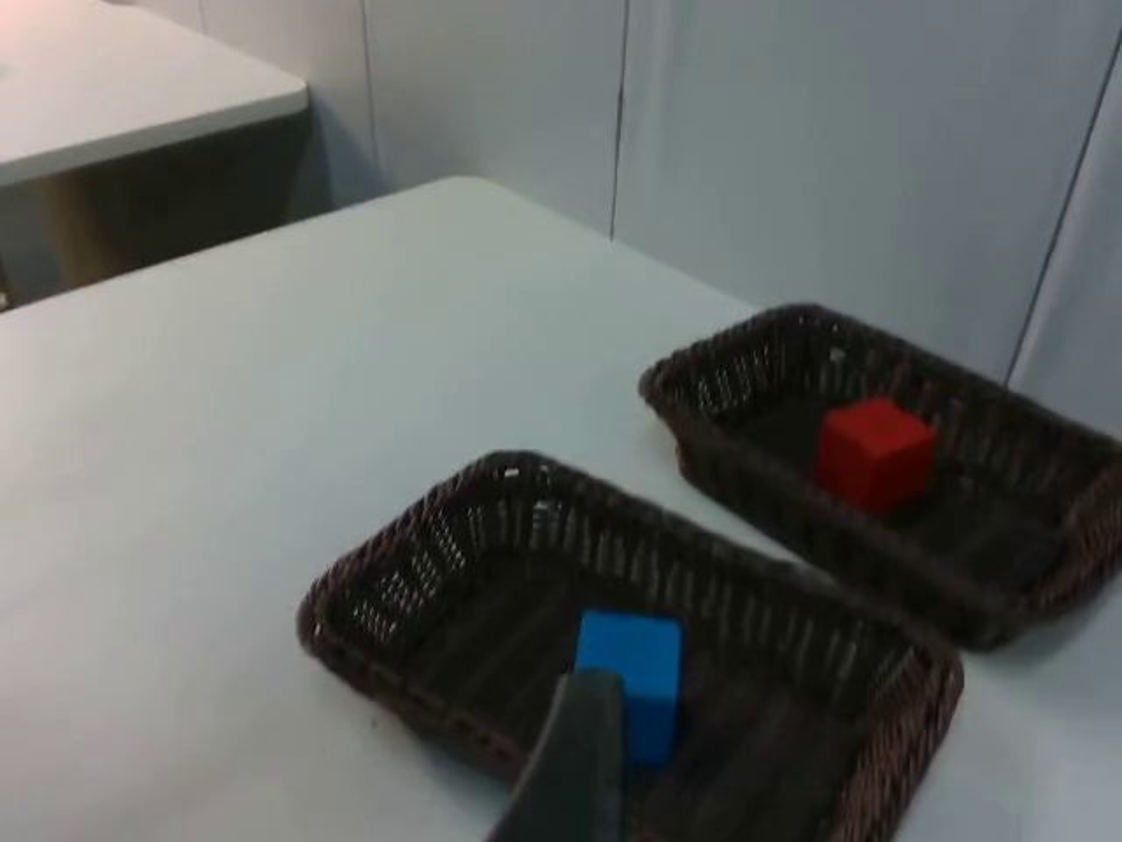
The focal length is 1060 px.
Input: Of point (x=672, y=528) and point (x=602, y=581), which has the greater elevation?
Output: point (x=672, y=528)
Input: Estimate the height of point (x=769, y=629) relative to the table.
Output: ~3.7 centimeters
